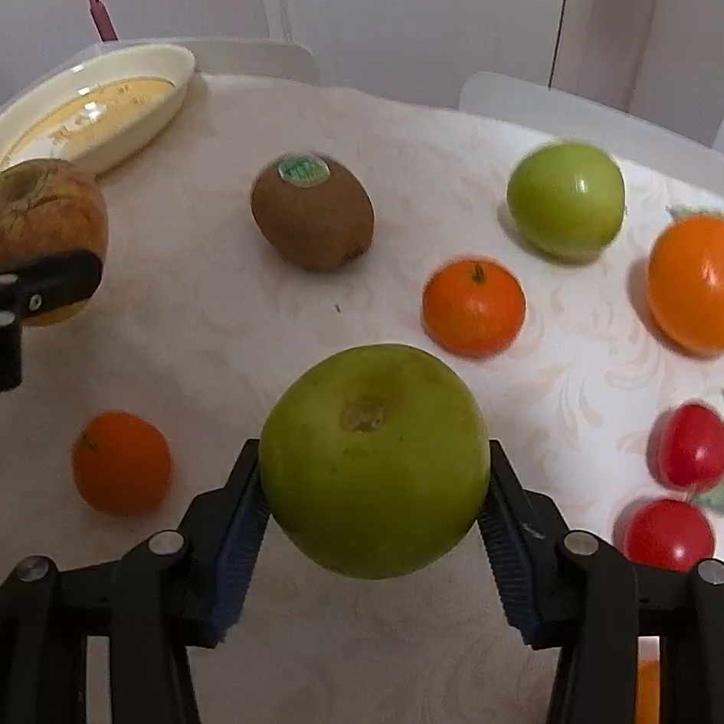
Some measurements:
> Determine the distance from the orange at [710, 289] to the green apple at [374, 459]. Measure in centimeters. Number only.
15.1
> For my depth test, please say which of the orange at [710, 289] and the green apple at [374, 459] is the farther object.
orange
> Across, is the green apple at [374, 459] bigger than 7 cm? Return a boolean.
false
